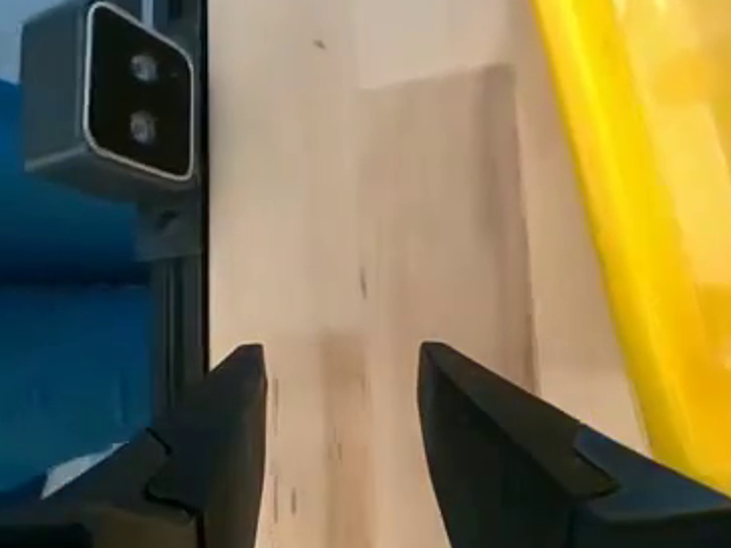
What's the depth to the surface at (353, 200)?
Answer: about 18.3 cm
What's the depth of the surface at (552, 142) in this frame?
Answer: about 16.7 cm
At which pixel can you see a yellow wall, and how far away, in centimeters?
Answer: (677, 198), 15.6 cm
